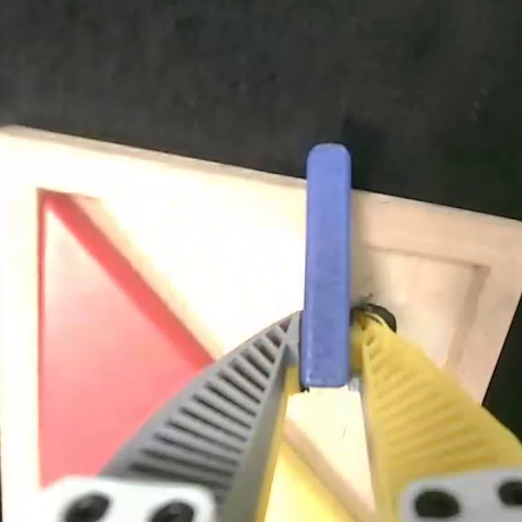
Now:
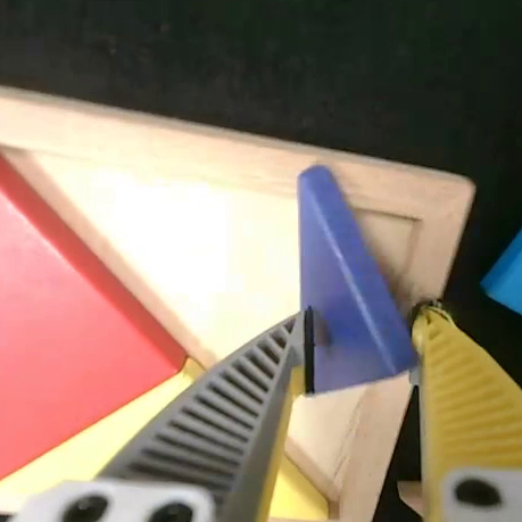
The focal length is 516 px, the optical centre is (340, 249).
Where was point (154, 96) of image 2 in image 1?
[227, 148]
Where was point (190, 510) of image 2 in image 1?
on the gripper
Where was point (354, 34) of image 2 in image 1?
[424, 90]
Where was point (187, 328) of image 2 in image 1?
hidden
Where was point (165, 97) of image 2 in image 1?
[238, 149]
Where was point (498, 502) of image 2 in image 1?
on the gripper
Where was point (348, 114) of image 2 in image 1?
[415, 165]
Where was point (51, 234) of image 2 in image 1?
[122, 281]
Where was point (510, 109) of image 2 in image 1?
out of view
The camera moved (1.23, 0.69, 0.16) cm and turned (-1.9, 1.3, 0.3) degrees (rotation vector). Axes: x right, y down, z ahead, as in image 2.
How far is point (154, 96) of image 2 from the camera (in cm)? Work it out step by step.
In image 1: (227, 148)
Lens distortion: small
Corrected for the turn = (227, 148) rotated by (1.9, -1.3, -0.3) degrees = (213, 130)
Disparity in x = 213 - 154 = 59 px
Pixels from centre = 213 - 340 = -127 px
Depth = (focal length * move right - pixels from centre * move ahead) / disparity = (516 * 1.23 - (-127) * 0.16) / 59 = (634.68 - (-20.32)) / 59 = 655 / 59 = 11.1 cm
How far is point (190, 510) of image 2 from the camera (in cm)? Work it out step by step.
In image 1: it moves with the camera, so can't triangulate
Depth by eye: about 7.0 cm
